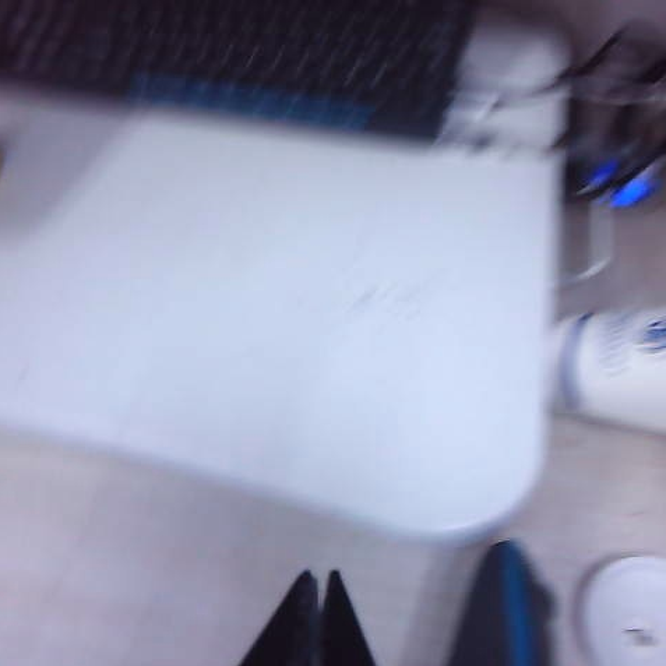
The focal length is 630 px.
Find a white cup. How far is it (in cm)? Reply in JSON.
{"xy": [662, 369], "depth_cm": 30.4}
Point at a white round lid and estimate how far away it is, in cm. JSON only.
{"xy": [647, 615], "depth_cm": 29.6}
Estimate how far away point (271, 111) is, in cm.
44.5
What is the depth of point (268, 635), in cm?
8.0
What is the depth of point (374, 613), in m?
0.30
